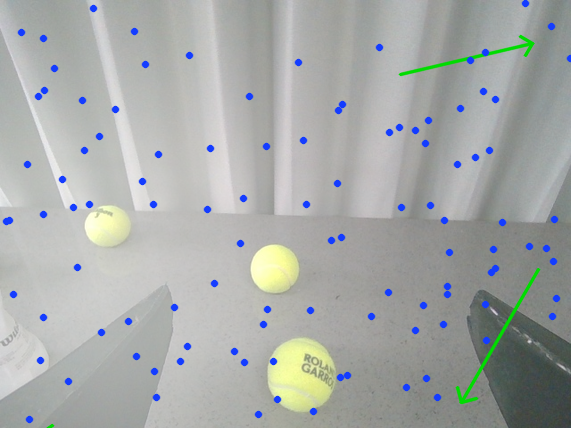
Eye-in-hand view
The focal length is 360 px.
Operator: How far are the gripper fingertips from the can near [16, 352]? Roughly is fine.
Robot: roughly 394mm
